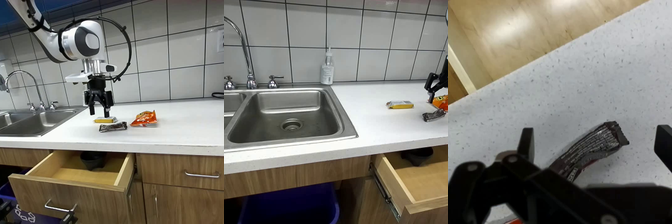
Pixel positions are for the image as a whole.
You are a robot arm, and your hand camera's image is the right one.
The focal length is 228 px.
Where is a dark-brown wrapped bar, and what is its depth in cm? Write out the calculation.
Position in the image: (590, 149)
Endpoints: (580, 139), (595, 161)
Apparent size = sqrt((595 - 580)^2 + (161 - 139)^2) = 27 px
Actual size: about 3.0 cm
Depth = focal length * actual size / apparent size = 228 * 3.0 / 27 = 25.3 cm
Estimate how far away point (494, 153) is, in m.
0.257
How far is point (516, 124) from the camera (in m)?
0.249
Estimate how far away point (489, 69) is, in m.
0.385
